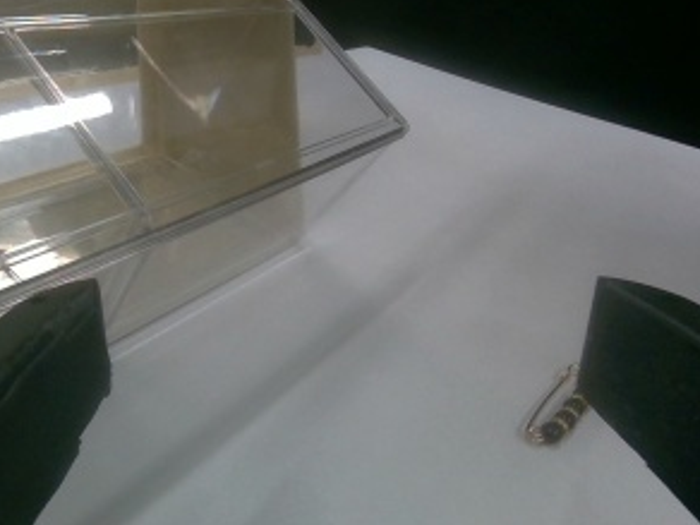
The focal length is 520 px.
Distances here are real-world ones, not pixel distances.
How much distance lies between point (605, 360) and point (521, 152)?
1.329ft

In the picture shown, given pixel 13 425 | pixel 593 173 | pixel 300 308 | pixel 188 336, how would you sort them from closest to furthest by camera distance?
pixel 13 425 < pixel 188 336 < pixel 300 308 < pixel 593 173

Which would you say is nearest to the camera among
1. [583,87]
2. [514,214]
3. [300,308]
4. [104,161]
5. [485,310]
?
[104,161]

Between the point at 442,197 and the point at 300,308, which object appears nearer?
the point at 300,308

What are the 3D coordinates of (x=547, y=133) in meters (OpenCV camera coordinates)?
(0.186, -0.124, 0.520)

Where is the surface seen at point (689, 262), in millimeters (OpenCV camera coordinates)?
(210, 0, 348)

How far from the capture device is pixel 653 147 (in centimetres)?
53.1

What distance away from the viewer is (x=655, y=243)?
0.361 m

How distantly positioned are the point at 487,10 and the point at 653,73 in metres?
0.198

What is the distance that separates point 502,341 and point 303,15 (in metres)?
0.173

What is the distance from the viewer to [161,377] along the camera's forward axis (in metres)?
0.190

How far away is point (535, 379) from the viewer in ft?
0.757

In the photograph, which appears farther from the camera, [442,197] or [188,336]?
[442,197]

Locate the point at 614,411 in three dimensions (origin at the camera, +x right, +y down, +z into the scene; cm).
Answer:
(4.1, 2.3, 8.6)

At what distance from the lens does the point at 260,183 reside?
6.27 inches

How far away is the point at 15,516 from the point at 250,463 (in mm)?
117

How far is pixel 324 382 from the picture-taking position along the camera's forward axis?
0.672 ft

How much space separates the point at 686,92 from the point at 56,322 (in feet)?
2.257

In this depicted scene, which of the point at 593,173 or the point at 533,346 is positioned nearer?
the point at 533,346

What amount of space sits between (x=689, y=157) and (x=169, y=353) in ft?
1.718

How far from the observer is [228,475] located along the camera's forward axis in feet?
0.537

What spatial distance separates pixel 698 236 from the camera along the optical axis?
38.1 centimetres

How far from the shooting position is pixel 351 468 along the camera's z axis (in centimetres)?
17.5
